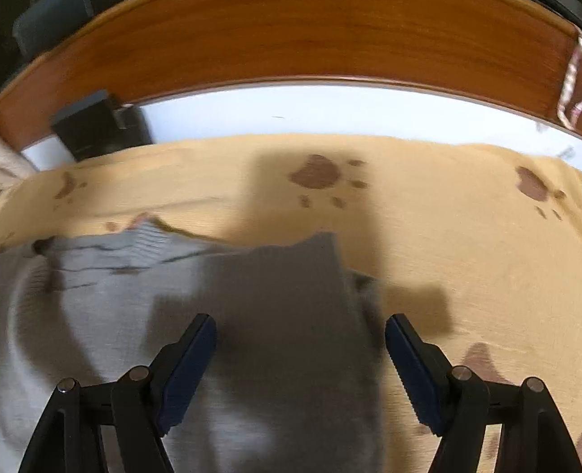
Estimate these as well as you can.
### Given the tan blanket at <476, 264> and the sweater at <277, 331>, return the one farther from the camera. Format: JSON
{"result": "tan blanket"}

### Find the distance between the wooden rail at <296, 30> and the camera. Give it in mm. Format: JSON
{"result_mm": 171}

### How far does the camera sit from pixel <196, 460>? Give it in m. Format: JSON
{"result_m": 0.087}

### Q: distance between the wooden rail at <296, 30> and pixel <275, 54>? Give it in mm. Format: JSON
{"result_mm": 28}

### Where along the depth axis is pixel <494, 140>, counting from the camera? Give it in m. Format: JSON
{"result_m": 0.212}

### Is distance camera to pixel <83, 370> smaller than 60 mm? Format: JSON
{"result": false}

